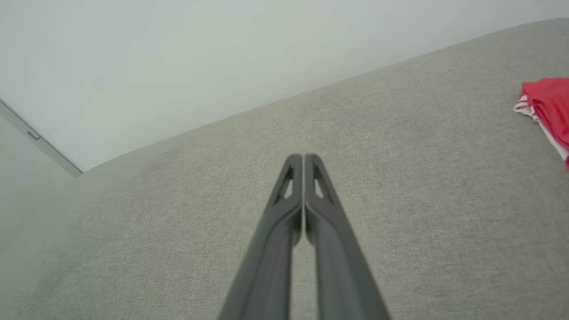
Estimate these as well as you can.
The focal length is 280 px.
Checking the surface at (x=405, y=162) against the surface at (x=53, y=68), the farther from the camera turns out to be the surface at (x=53, y=68).
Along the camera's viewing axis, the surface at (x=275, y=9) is 23 inches out.
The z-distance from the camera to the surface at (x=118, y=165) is 24 inches.
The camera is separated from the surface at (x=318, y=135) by 14 inches.
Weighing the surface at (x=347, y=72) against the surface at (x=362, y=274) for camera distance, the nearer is the surface at (x=362, y=274).
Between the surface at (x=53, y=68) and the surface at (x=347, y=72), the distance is 32 inches.
